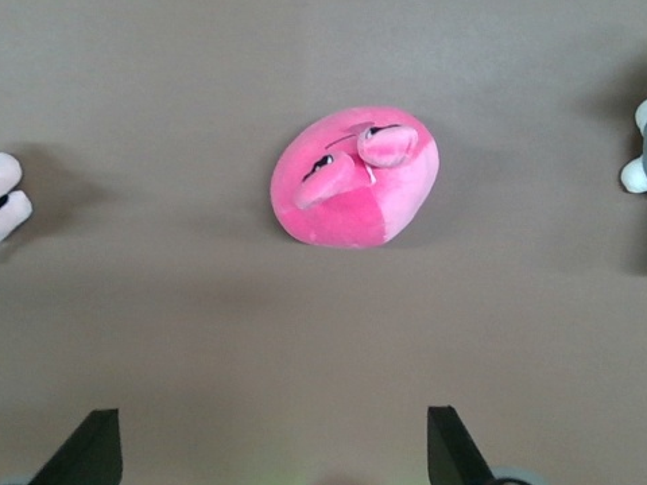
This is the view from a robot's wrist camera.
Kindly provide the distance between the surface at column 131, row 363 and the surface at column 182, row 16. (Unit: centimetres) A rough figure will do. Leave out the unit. 46
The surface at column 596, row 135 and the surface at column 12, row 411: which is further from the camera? surface at column 12, row 411
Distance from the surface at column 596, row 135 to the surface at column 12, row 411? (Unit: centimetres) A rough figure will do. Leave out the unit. 87
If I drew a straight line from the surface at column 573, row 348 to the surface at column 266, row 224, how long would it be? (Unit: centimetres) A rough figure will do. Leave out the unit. 43
